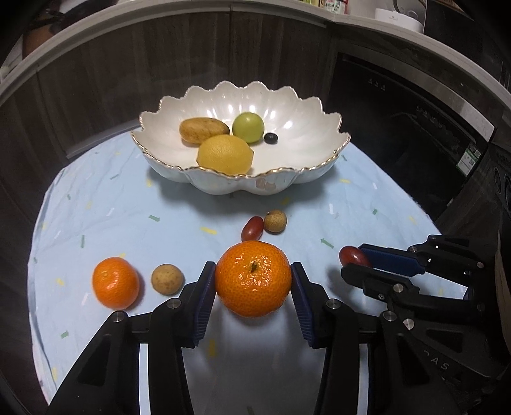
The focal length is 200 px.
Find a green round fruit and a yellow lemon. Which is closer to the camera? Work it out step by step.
Green round fruit: pixel (247, 125), depth ~ 25.3 cm
Yellow lemon: pixel (224, 153), depth ~ 18.6 cm
Depths: 18.6 < 25.3
Closer to the camera: yellow lemon
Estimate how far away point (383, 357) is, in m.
0.04
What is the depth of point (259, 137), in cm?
26.7
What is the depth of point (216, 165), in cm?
18.8
